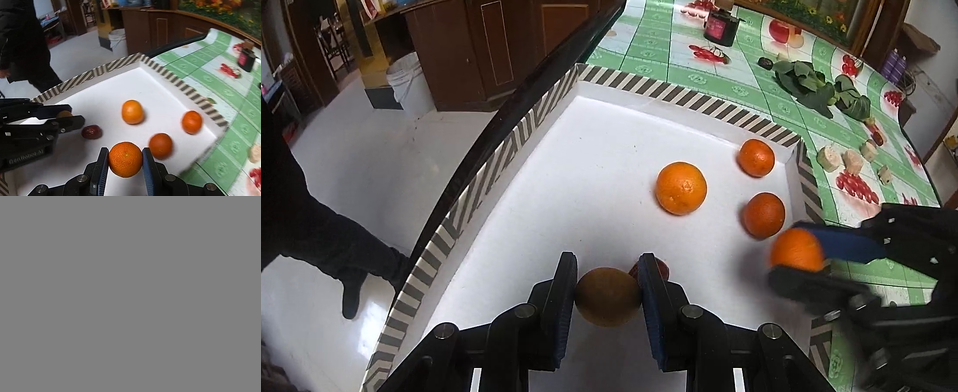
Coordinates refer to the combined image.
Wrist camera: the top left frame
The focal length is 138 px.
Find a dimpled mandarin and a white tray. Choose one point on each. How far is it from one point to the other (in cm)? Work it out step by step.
Dimpled mandarin: at (125, 159), depth: about 10.6 cm
White tray: at (157, 90), depth: about 24.5 cm
Offset in the image plane: about 10.4 cm
Depth offset = 24.5 - 10.6 = 13.9 cm
Straight-line distance = sqrt(offset in the image plane^2 + depth offset^2) = sqrt(10.4^2 + 13.9^2) = 17.4 cm
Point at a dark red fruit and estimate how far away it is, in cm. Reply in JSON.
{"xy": [91, 132], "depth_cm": 18.7}
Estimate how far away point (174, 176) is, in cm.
7.8
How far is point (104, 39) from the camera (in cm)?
199.8
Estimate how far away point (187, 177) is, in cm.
14.9
